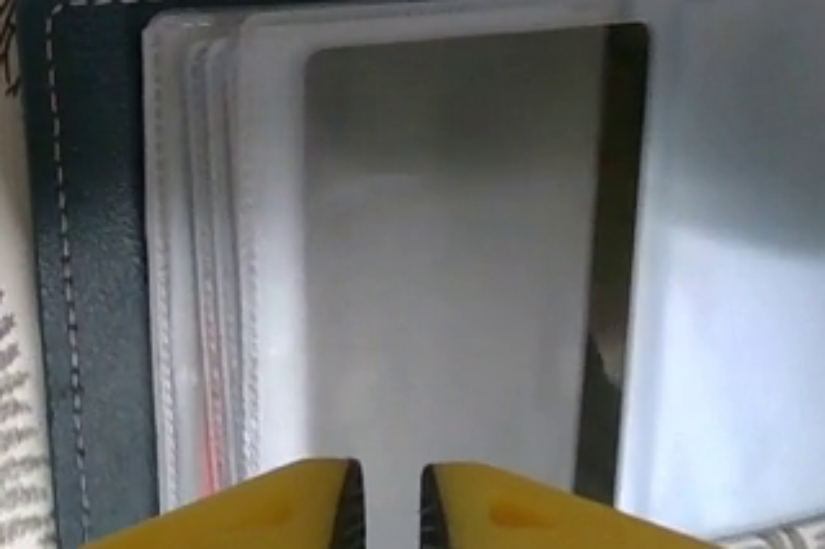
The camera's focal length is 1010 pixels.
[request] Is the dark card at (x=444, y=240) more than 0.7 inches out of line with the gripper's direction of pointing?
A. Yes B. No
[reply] B. No
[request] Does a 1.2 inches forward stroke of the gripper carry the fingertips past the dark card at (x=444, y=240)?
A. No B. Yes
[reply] A. No
